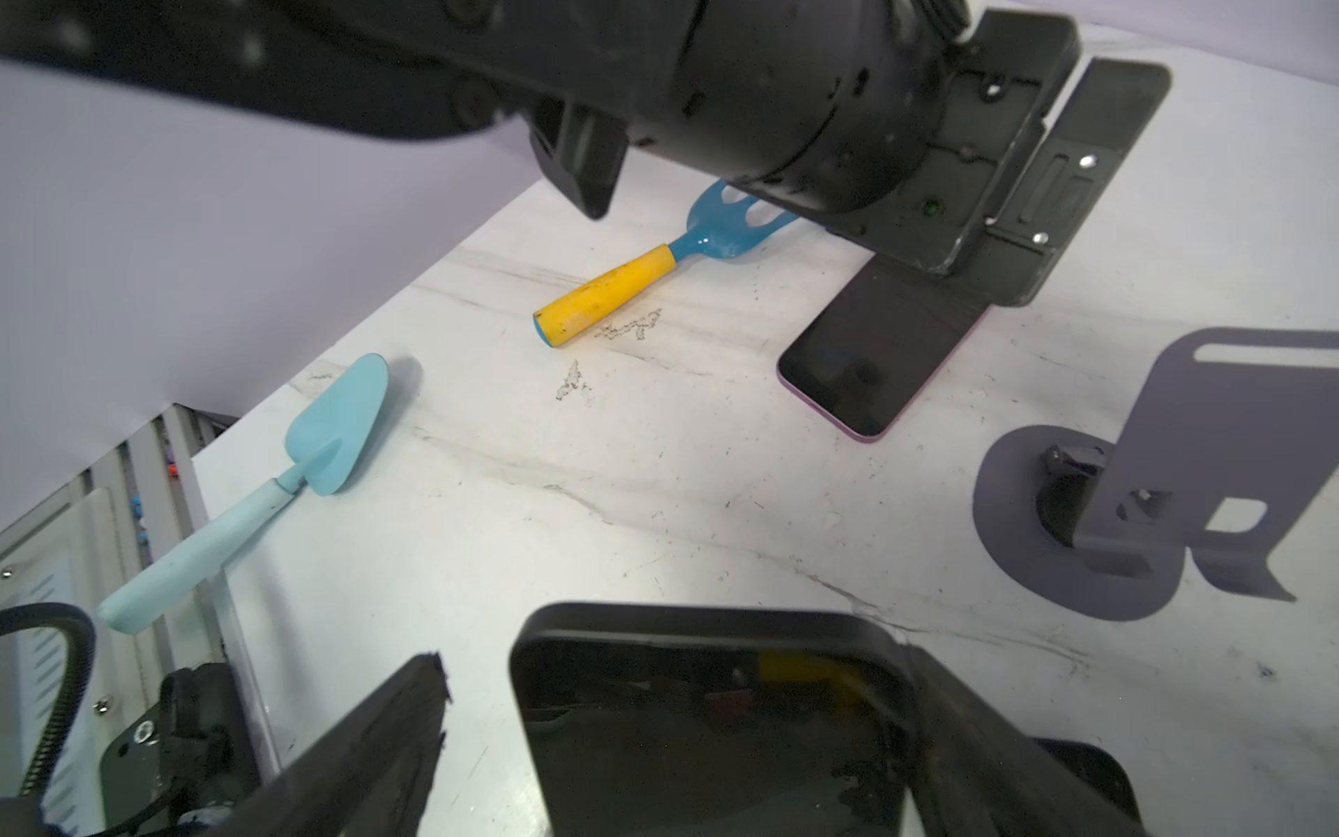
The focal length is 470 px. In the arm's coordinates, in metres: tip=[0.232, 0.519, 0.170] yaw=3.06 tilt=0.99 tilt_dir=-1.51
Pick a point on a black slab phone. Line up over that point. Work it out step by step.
Black slab phone: at (710, 739)
Where the gripper would land: (664, 676)
Offset right in the picture ≈ 0.010 m
Offset up in the picture ≈ -0.009 m
Picture right, in the arm's axes = (cos(yaw), sin(yaw)) = (cos(3.06), sin(3.06)) = (-0.997, 0.082)
Picture up, in the arm's axes = (-sin(yaw), cos(yaw)) = (-0.082, -0.997)
Move = offset right × picture right + offset up × picture up = 0.010 × (-0.997, 0.082) + (-0.009) × (-0.082, -0.997) = (-0.009, 0.010) m
Target = tip + move = (0.232, 0.519) + (-0.009, 0.010) = (0.223, 0.529) m
Distance to move = √((-0.009)² + 0.010²) = 0.013 m
Lined up before moving (within 0.02 m)? 0.013 < 0.02, so yes
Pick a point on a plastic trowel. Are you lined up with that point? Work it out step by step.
Plastic trowel: at (293, 477)
Where the gripper would land: (664, 676)
Offset right in the picture ≈ -0.273 m
Offset up in the picture ≈ 0.108 m
Picture right, in the arm's axes = (cos(yaw), sin(yaw)) = (cos(3.06), sin(3.06)) = (-0.997, 0.082)
Picture up, in the arm's axes = (-sin(yaw), cos(yaw)) = (-0.082, -0.997)
Move = offset right × picture right + offset up × picture up = -0.273 × (-0.997, 0.082) + 0.108 × (-0.082, -0.997) = (0.263, -0.130) m
Target = tip + move = (0.232, 0.519) + (0.263, -0.130) = (0.495, 0.389) m
Distance to move = √(0.263² + (-0.130)²) = 0.293 m
Lined up (within 0.02 m)? 0.293 ≥ 0.02, so no
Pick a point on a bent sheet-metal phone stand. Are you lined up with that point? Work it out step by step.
Bent sheet-metal phone stand: at (1196, 464)
Where the gripper would land: (664, 676)
Offset right in the picture ≈ 0.164 m
Offset up in the picture ≈ 0.060 m
Picture right, in the arm's axes = (cos(yaw), sin(yaw)) = (cos(3.06), sin(3.06)) = (-0.997, 0.082)
Picture up, in the arm's axes = (-sin(yaw), cos(yaw)) = (-0.082, -0.997)
Move = offset right × picture right + offset up × picture up = 0.164 × (-0.997, 0.082) + 0.060 × (-0.082, -0.997) = (-0.168, -0.046) m
Target = tip + move = (0.232, 0.519) + (-0.168, -0.046) = (0.064, 0.473) m
Distance to move = √((-0.168)² + (-0.046)²) = 0.174 m
Lined up (within 0.02 m)? 0.174 ≥ 0.02, so no
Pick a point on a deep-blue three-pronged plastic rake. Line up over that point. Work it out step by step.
Deep-blue three-pronged plastic rake: at (615, 287)
Where the gripper would land: (664, 676)
Offset right in the picture ≈ -0.059 m
Offset up in the picture ≈ 0.215 m
Picture right, in the arm's axes = (cos(yaw), sin(yaw)) = (cos(3.06), sin(3.06)) = (-0.997, 0.082)
Picture up, in the arm's axes = (-sin(yaw), cos(yaw)) = (-0.082, -0.997)
Move = offset right × picture right + offset up × picture up = -0.059 × (-0.997, 0.082) + 0.215 × (-0.082, -0.997) = (0.041, -0.219) m
Target = tip + move = (0.232, 0.519) + (0.041, -0.219) = (0.273, 0.300) m
Distance to move = √(0.041² + (-0.219)²) = 0.223 m
Lined up before moving (within 0.02 m)? 0.223 ≥ 0.02, so no
